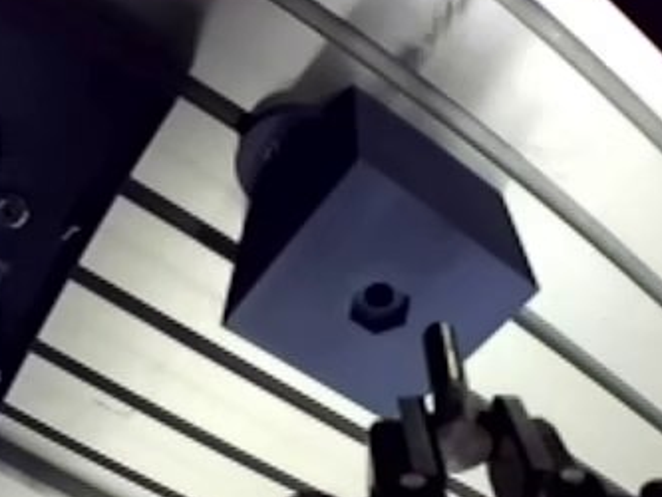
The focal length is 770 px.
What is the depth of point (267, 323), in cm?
24.8
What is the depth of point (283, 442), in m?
0.38
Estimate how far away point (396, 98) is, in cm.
27.1
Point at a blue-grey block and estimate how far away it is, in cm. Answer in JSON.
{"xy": [372, 217], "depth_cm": 22.5}
